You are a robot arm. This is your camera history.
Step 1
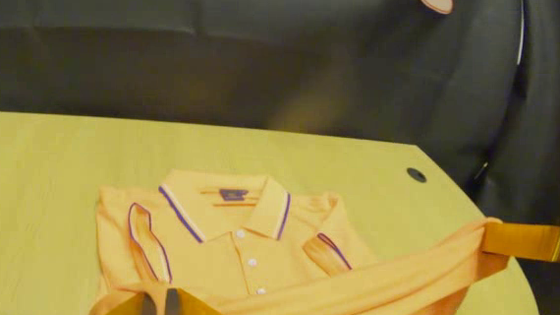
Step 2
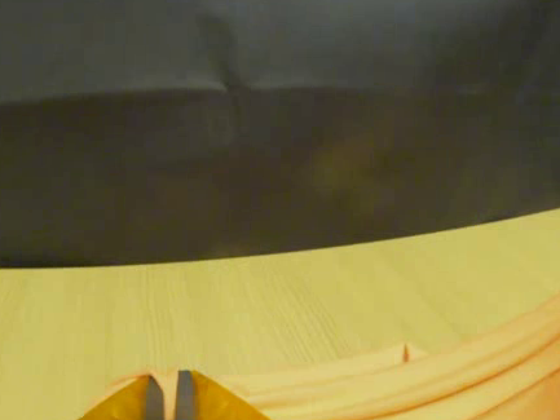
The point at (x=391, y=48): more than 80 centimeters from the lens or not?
nope
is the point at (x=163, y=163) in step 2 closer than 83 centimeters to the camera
yep
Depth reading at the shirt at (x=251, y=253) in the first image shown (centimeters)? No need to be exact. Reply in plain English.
Close to 36 centimeters.
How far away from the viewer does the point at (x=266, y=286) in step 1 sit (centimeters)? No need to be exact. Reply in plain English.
The point at (x=266, y=286) in step 1 sits about 32 centimeters away.
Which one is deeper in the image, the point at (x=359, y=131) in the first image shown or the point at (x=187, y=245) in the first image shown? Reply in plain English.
The point at (x=359, y=131) in the first image shown, it's more distant.
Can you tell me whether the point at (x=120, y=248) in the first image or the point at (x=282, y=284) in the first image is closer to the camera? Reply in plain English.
the point at (x=120, y=248) in the first image
